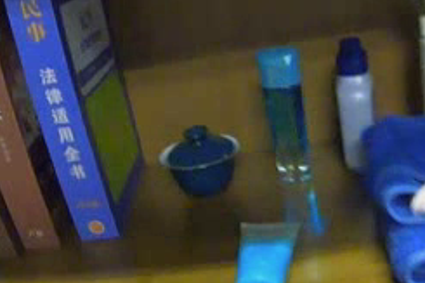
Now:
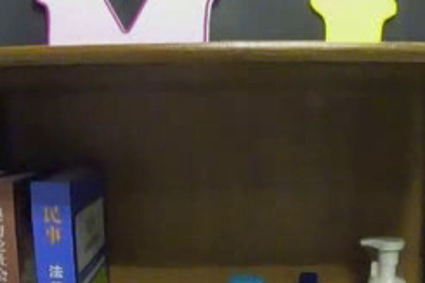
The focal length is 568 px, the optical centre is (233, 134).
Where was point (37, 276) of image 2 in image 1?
[29, 88]
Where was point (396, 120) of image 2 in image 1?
out of view
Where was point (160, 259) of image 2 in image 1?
[177, 52]
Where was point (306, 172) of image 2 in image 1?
out of view
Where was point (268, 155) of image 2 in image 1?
out of view
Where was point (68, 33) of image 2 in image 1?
out of view
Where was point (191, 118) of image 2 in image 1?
out of view
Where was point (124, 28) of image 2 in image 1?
out of view
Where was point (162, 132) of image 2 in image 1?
out of view
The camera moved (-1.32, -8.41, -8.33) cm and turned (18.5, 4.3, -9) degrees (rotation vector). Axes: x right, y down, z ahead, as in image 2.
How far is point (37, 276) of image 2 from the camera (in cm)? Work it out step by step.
Same point in image 1: (29, 88)
Lens distortion: too large to triangulate
Depth ≈ 52.3 cm
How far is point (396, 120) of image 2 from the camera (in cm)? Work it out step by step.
Same point in image 1: out of view, so can't triangulate
Depth ≈ 69.1 cm
